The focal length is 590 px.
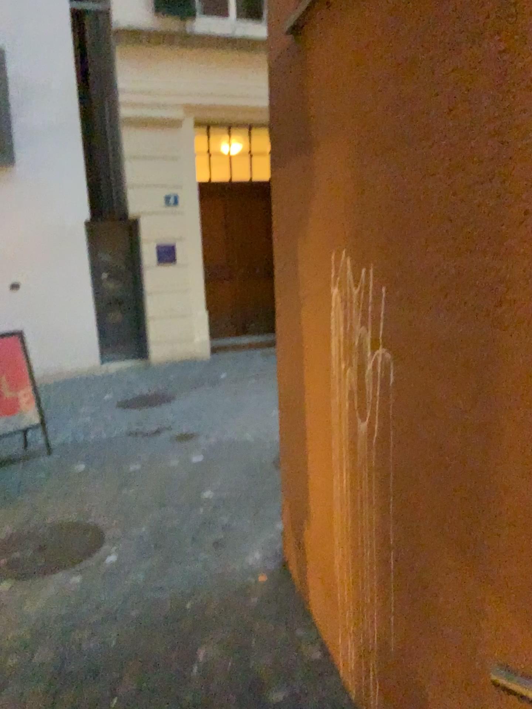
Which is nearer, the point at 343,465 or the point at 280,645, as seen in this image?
the point at 343,465

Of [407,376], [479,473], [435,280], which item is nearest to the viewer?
[479,473]

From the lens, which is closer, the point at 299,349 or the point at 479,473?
the point at 479,473

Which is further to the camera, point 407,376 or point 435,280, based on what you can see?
point 407,376

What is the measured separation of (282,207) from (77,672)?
211cm

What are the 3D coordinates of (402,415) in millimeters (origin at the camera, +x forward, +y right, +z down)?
(1576, 365, 183)

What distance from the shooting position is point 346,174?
6.02 ft

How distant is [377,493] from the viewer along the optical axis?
5.83ft

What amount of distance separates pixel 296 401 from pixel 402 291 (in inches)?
45.3

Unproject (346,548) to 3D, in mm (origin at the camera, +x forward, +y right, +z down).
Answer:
(2105, 291, 719)

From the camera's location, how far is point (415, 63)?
1368 mm

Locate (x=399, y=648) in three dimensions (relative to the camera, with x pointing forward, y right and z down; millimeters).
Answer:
(1717, 390, 876)

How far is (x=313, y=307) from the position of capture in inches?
89.6

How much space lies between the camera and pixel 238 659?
245 cm

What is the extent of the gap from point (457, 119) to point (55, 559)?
3.15 meters

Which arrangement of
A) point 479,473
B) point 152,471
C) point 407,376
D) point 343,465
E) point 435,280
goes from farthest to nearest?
point 152,471 → point 343,465 → point 407,376 → point 435,280 → point 479,473

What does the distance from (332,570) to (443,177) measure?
161 centimetres

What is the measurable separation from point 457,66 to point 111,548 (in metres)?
3.10

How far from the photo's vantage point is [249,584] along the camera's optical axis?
2.98m

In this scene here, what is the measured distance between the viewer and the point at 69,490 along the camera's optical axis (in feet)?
14.4

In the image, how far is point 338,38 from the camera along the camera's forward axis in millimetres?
1834

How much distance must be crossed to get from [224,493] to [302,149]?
261 centimetres

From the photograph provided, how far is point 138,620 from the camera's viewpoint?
2729 mm
